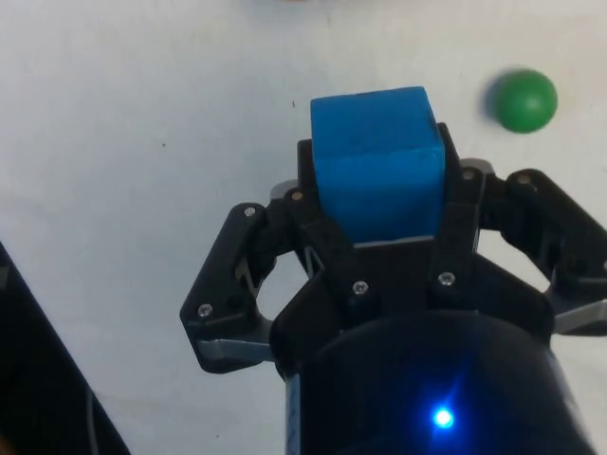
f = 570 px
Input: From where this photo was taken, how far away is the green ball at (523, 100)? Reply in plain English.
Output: Seen from the camera, the green ball at (523, 100) lies at a depth of 40cm.
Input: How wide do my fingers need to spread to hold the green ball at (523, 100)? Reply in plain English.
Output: The physical width of the green ball at (523, 100) comes out to 5cm.
